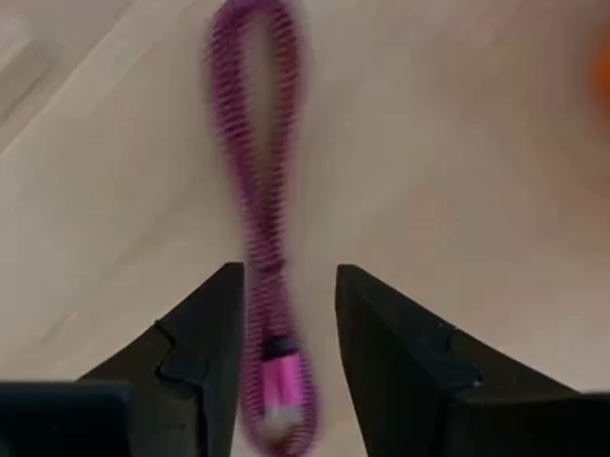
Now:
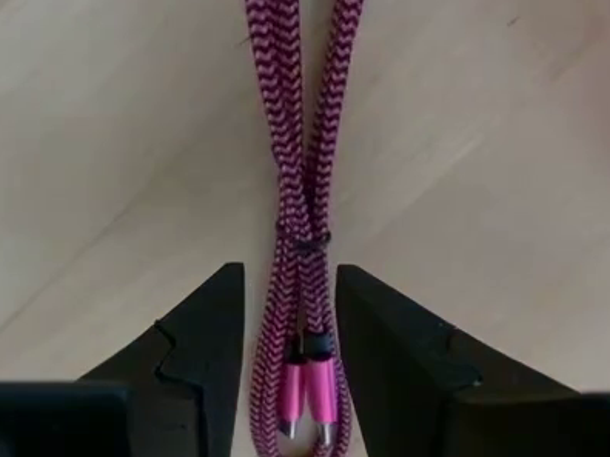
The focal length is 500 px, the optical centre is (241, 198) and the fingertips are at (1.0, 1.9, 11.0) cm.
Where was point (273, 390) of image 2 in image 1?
[251, 382]
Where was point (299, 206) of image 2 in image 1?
[266, 238]
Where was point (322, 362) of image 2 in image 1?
[286, 358]
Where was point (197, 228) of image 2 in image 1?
[193, 255]
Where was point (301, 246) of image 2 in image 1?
[270, 267]
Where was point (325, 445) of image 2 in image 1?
[300, 424]
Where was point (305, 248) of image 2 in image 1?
[274, 268]
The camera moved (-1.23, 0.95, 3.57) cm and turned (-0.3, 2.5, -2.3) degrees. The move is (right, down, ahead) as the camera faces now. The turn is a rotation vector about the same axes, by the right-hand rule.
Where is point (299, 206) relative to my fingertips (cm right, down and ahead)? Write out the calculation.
Same point in image 1: (266, 238)
Lens distortion: small
Without the rotation = (266, 238) rotated by (0.3, -2.5, 2.3) degrees = (243, 236)
Shift in x = 243 - 299 = -56 px
Pixels from centre = 243 - 241 = 2 px
Depth = (focal length * move right - pixels from centre * move ahead) / shift = (500 * (-1.23) - 2 * 3.57) / (-56) = (-615 - 7.14) / (-56) = -622.14 / (-56) = 11.1 cm
Right of the camera = (x - centre x) * depth / focal length = (299 - 241) * 11.1 / 500 = 1.3 cm
Down from the camera = (y - centre y) * depth / focal length = (206 - 198) * 11.1 / 500 = 0.2 cm
Offset = (right, down, depth) - fingertips = (1.3, 0.2, 11.1) - (1.0, 1.9, 11.0) = (0.3, -1.7, 0.1) cm
Between the fingers? maybe
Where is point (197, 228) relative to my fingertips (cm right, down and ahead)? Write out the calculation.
Same point in image 1: (193, 255)
Lens distortion: small
Without the rotation = (193, 255) rotated by (0.3, -2.5, 2.3) degrees = (169, 250)
Shift in x = 169 - 197 = -28 px
Pixels from centre = 169 - 241 = -72 px
Depth = (focal length * move right - pixels from centre * move ahead) / shift = (500 * (-1.23) - (-72) * 3.57) / (-28) = (-615 - (-257.04)) / (-28) = -357.96 / (-28) = 12.8 cm
Right of the camera = (x - centre x) * depth / focal length = (197 - 241) * 12.8 / 500 = -1.1 cm
Down from the camera = (y - centre y) * depth / focal length = (228 - 198) * 12.8 / 500 = 0.8 cm
Offset = (right, down, depth) - fingertips = (-1.1, 0.8, 12.8) - (1.0, 1.9, 11.0) = (-2.1, -1.1, 1.8) cm
Between the fingers? no
